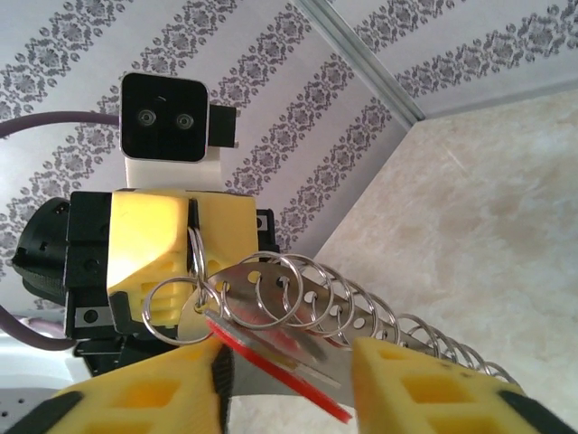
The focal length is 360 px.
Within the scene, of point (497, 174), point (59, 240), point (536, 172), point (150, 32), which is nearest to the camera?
point (59, 240)

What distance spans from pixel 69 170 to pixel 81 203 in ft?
1.873

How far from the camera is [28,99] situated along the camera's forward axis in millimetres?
606

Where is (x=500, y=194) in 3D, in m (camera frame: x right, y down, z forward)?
(0.277, -0.034, 0.461)

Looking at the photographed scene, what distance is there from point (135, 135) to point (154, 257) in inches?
3.75

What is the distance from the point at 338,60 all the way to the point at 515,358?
66.4 centimetres

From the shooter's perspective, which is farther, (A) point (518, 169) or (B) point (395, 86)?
(B) point (395, 86)

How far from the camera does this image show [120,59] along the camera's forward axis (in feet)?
2.104

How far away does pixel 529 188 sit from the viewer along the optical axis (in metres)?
0.431

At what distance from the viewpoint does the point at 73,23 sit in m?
0.611

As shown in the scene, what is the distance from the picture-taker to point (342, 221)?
76.1 cm

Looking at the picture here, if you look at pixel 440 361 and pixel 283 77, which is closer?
pixel 440 361

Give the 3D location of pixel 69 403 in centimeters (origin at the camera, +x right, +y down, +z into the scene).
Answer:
(-3.8, 3.1, 6.0)

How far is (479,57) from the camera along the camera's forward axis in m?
0.588

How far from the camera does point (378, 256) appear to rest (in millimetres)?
582

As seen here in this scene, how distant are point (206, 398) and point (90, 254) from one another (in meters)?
0.122

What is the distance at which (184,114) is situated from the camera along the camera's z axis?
0.181 meters
